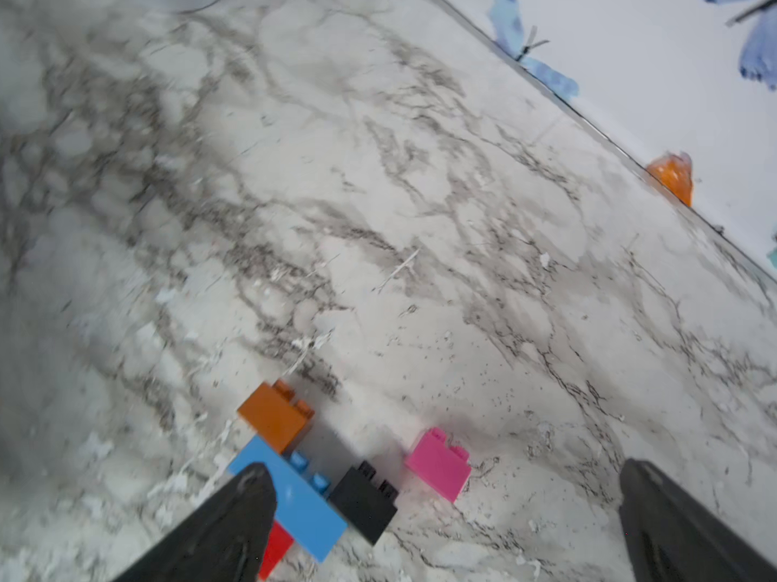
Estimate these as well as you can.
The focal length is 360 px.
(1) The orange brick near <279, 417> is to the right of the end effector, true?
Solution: nope
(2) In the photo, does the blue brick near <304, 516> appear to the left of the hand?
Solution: yep
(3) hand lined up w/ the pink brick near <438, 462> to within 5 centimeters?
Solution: nope
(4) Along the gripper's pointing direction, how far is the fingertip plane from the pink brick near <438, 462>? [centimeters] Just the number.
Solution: 7.3
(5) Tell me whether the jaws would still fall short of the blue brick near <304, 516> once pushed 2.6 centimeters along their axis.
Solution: yep
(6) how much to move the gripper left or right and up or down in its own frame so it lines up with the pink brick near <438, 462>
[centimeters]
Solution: 0.2 left, then 8.4 down
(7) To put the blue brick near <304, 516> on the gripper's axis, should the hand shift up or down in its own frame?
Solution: down
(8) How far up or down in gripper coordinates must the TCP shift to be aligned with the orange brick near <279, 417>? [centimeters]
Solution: 5.7 down
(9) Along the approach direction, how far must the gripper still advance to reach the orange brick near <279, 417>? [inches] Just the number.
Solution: 3.0
